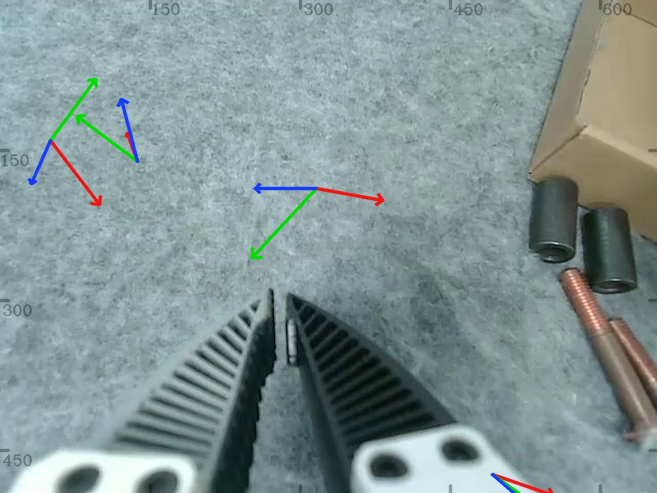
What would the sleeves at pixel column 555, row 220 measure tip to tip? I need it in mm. 38 millimetres
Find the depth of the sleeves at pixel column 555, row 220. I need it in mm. 193 millimetres
